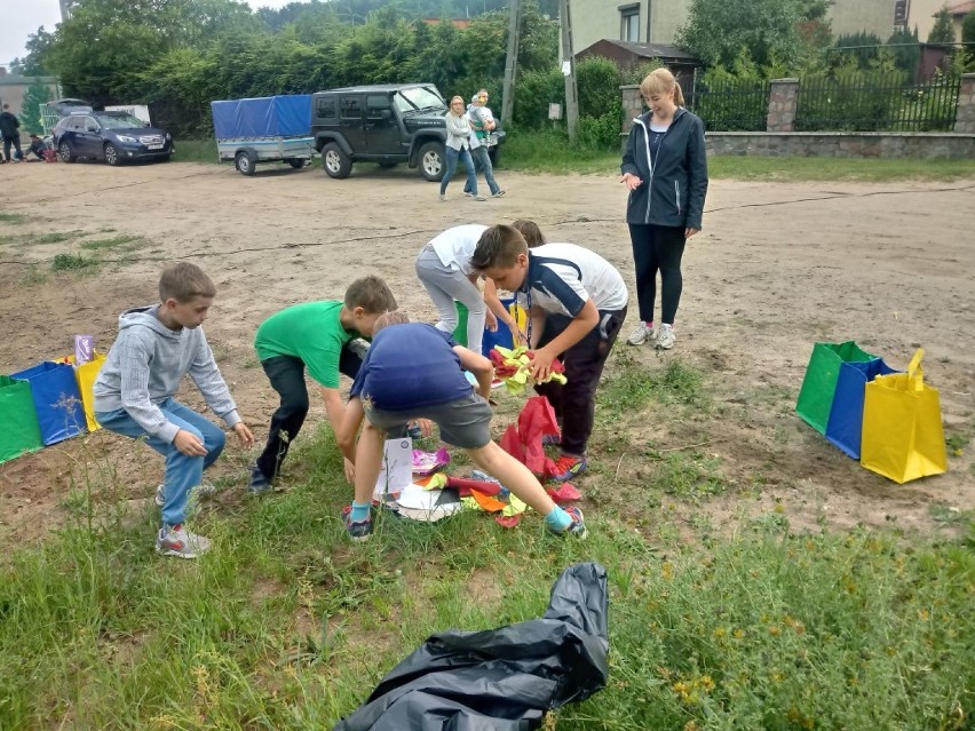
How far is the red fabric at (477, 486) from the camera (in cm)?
390.6
